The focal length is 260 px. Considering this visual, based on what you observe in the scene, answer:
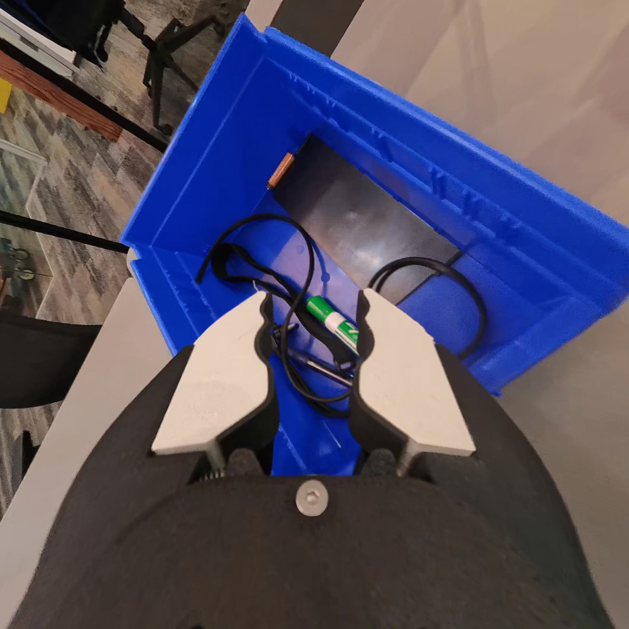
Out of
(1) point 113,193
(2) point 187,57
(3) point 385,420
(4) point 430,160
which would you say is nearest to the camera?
(3) point 385,420

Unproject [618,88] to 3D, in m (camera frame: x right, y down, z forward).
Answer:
(0.190, -0.141, 0.165)

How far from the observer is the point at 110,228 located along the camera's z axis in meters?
1.942

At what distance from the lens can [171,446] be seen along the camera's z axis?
6.1 centimetres

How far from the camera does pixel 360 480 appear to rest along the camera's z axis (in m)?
0.052

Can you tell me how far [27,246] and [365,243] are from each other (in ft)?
13.531

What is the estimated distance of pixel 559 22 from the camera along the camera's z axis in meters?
0.181

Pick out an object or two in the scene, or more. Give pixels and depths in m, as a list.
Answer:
- dark metal plate (357, 218): 0.239 m
- blue bin (221, 136): 0.236 m
- small copper-coloured cylinder (279, 170): 0.278 m

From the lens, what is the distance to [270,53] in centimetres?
20.0

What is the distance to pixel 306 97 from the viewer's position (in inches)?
8.26

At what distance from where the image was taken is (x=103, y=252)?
6.444 ft

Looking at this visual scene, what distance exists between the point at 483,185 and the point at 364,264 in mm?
117

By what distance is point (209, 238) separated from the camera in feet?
0.991

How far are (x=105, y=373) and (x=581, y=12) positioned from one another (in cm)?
69.2

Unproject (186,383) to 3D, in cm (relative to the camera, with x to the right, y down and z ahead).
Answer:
(-3.7, 2.0, 7.7)

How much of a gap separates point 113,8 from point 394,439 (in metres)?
2.005

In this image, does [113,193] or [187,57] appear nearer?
[187,57]

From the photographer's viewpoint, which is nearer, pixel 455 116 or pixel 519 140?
pixel 519 140
